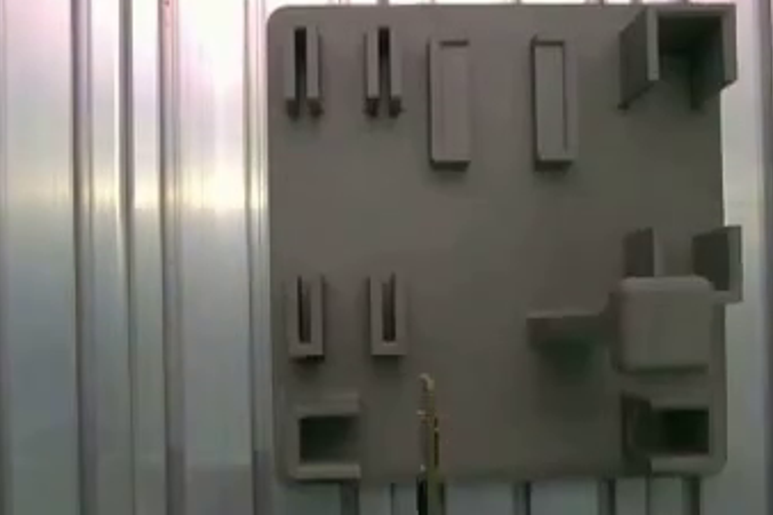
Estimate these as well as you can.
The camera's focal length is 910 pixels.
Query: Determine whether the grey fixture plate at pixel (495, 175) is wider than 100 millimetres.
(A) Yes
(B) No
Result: (A)
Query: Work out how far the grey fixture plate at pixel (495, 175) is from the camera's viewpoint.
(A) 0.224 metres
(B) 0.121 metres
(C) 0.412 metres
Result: (C)
